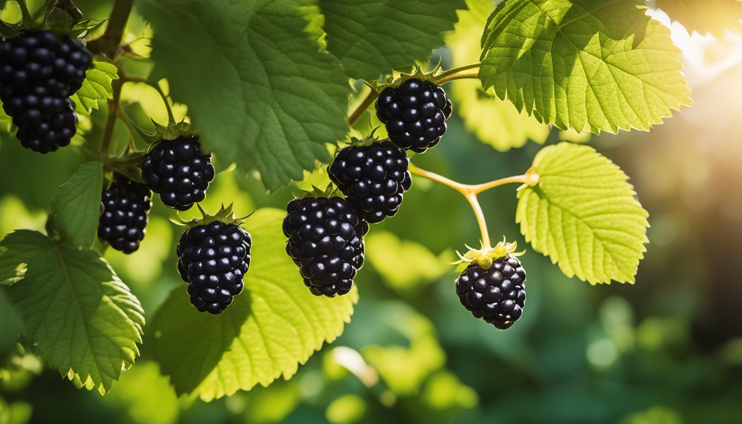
In reality, the green leaf at (x=249, y=323) is 4.1 cm wide.
From the image, the width of the ripe blackberry at (x=325, y=243) is estimated at 2.1 cm.
For the single hanging blackberry at (x=215, y=260), the width is 1.9 cm.
The physical length of the single hanging blackberry at (x=215, y=260) comes to roughly 2.7 cm.
